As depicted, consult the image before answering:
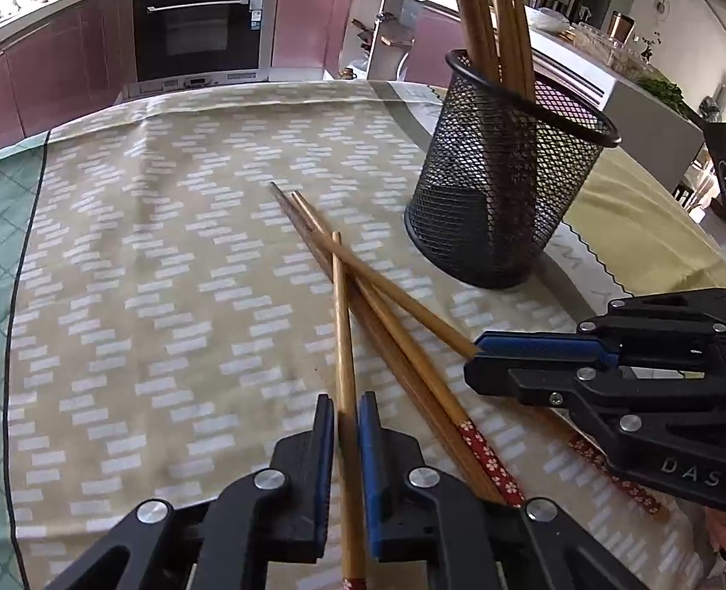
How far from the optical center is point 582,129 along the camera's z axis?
0.384 ft

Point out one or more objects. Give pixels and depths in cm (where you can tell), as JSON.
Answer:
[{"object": "oven", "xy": [200, 30], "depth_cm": 163.5}, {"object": "wooden chopstick", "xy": [342, 328], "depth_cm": 14.7}, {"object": "beige patterned cloth", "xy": [157, 290], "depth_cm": 14.9}, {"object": "black mesh holder", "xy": [503, 185]}]

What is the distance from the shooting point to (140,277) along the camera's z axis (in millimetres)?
151

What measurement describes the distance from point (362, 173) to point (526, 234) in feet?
0.369

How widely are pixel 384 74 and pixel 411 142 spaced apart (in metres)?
1.523

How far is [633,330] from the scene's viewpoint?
0.408 ft

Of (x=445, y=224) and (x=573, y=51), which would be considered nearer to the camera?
(x=445, y=224)

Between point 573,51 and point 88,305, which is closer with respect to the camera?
point 88,305

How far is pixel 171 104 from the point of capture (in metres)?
0.231

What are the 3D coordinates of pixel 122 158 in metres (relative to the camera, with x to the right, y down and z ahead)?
(-0.151, -0.089, 0.197)

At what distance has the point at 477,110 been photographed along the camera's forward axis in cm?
13.6

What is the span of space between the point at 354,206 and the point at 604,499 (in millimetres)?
196

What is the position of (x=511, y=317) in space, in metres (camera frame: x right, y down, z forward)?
(0.074, 0.011, 0.180)

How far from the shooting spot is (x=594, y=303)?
0.199 meters

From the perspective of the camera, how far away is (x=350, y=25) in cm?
168.8

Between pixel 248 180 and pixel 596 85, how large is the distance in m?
0.729

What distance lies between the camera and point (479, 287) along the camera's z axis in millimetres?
189

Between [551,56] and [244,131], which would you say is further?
[551,56]
